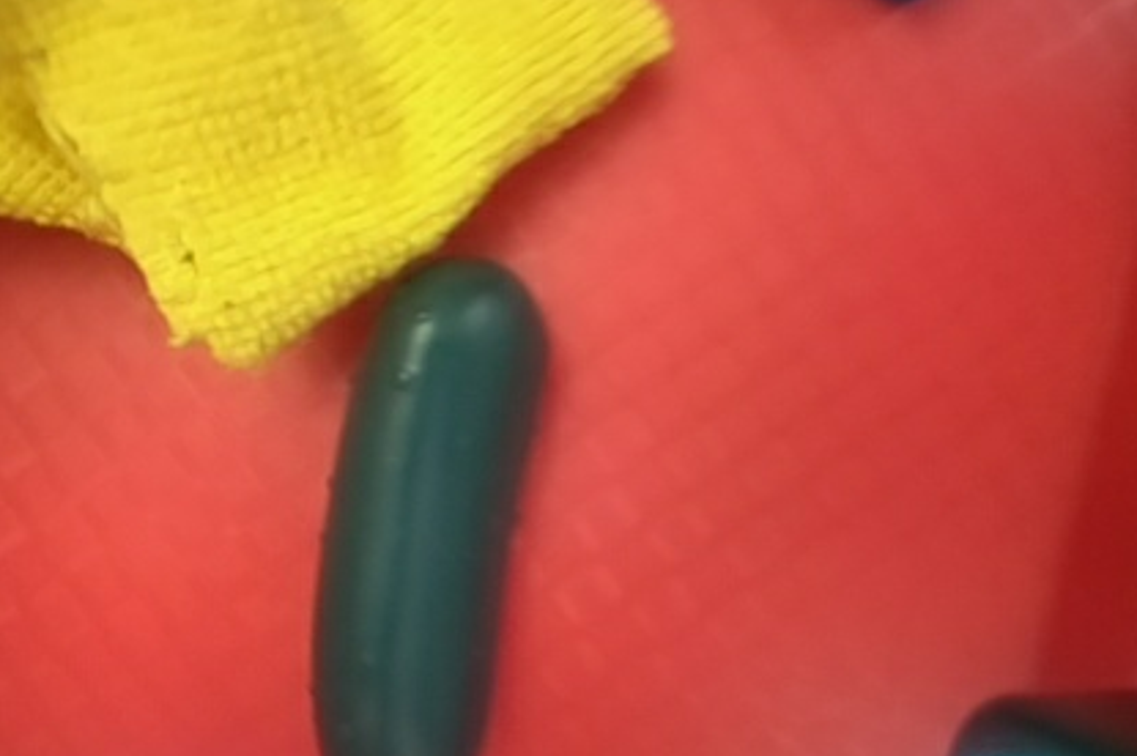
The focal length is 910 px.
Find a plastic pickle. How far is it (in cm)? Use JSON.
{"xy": [426, 535], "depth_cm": 11.4}
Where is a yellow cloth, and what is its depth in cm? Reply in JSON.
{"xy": [223, 61], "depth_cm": 8.3}
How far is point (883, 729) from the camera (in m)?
0.142
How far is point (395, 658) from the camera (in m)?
0.116
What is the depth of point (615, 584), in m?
0.135
